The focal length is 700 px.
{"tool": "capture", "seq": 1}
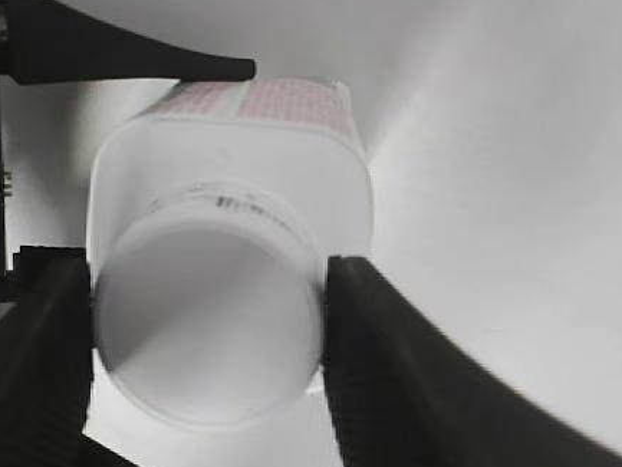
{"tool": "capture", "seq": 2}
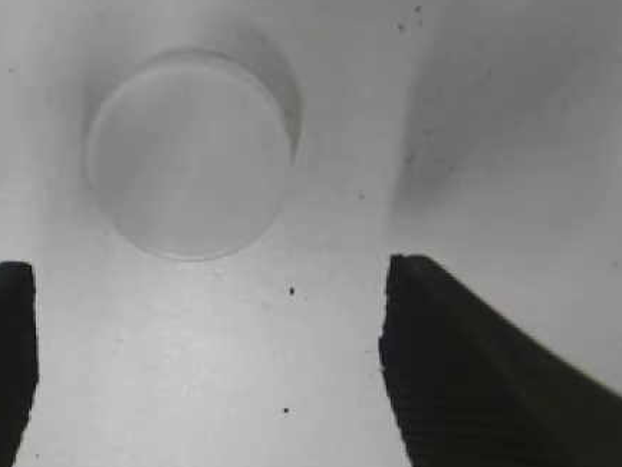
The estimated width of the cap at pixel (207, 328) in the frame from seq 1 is 3.7 cm.
